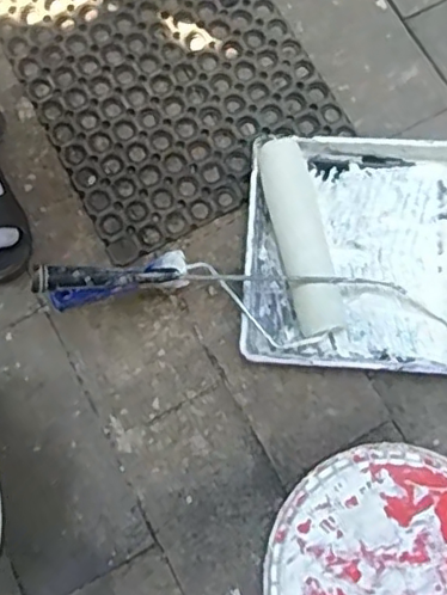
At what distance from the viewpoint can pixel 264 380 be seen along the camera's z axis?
842 mm

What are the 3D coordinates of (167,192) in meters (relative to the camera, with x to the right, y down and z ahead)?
(-0.071, -0.135, 0.872)

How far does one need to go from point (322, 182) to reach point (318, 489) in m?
0.367

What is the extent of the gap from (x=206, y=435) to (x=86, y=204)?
322mm

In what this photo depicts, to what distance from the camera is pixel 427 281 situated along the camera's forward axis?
843mm

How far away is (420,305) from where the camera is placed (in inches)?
32.90

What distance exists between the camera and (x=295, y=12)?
929 millimetres

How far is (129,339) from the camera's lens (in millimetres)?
841

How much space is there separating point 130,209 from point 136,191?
0.025m

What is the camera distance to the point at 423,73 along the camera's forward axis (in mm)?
923

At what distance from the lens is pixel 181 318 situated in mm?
849

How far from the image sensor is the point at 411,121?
0.898 m

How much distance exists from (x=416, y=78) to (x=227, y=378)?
484 millimetres

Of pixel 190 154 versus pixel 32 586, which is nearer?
pixel 32 586

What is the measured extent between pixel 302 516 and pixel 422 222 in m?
0.379

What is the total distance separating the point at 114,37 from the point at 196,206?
0.267 metres

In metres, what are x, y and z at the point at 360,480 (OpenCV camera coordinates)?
(0.156, 0.207, 0.809)

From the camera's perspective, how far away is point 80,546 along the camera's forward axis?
0.803m

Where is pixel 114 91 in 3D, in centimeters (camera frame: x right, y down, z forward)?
(-14.6, -27.6, 89.6)
